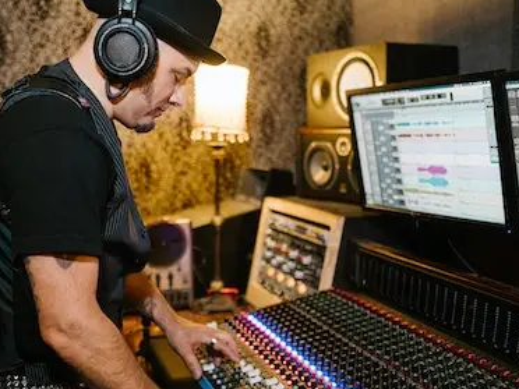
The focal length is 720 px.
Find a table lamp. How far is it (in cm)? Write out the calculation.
Location: (219, 134)
Endpoints: (216, 310), (222, 64)
Apparent span = √((222 − 216)² + (310 − 64)²) = 246 px
Actual span ≈ 64.6 cm
Distance = focal length × actual span / apparent span = 720 × 64.6 / 246 = 189.1 cm
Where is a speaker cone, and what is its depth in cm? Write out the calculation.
Location: (352, 78)
Endpoints: (336, 110), (364, 55)
Apparent span = √((364 − 336)² + (110 − 55)²) = 62 px
Actual span ≈ 16.1 cm
Distance = focal length × actual span / apparent span = 720 × 16.1 / 62 = 187.0 cm
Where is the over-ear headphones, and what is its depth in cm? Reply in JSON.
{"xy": [127, 28], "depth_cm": 103.7}
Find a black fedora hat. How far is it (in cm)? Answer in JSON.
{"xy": [169, 10], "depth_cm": 109.1}
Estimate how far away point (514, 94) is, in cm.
117.0
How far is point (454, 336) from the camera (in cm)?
121.9
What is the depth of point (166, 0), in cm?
109.0
